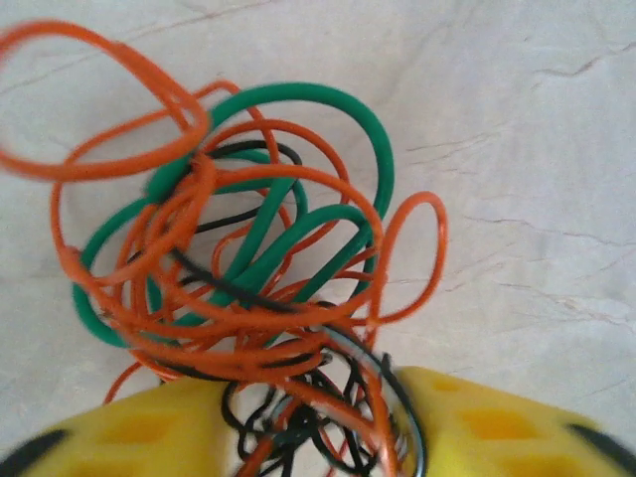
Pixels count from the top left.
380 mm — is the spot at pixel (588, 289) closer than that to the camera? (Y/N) Y
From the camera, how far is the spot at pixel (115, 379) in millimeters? About 104 mm
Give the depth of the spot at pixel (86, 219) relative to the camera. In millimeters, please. About 92 mm
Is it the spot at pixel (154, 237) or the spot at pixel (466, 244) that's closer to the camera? The spot at pixel (154, 237)
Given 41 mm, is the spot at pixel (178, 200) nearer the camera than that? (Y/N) N
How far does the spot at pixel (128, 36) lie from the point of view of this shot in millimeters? About 87 mm
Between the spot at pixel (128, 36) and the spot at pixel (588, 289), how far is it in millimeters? About 186 mm
